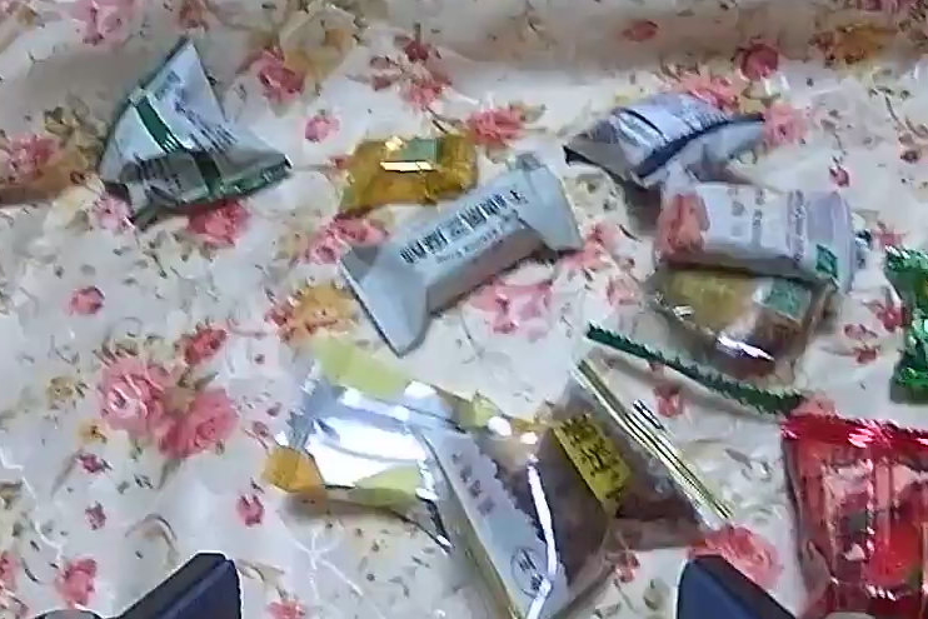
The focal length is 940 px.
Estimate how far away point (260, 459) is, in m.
0.28
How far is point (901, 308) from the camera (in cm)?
28.3
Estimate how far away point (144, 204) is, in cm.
33.6
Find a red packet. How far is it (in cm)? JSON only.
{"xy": [893, 515], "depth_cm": 21.9}
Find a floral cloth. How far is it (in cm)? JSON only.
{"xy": [55, 339], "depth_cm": 31.9}
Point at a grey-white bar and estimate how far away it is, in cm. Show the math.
Location: (457, 264)
Opposite edges: (364, 310), (565, 198)
Span in the image = sqrt((565 - 364)^2 + (310 - 198)^2) = 230 px
Actual span ≈ 7.7 cm
Depth = focal length * actual span / span in the image = 940 * 7.7 / 230 = 31.5 cm
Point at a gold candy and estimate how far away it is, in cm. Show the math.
Location: (409, 168)
Opposite edges: (345, 178), (477, 166)
Span in the image = sqrt((477 - 345)^2 + (178 - 166)^2) = 133 px
Actual span ≈ 4.8 cm
Depth = focal length * actual span / span in the image = 940 * 4.8 / 133 = 33.9 cm
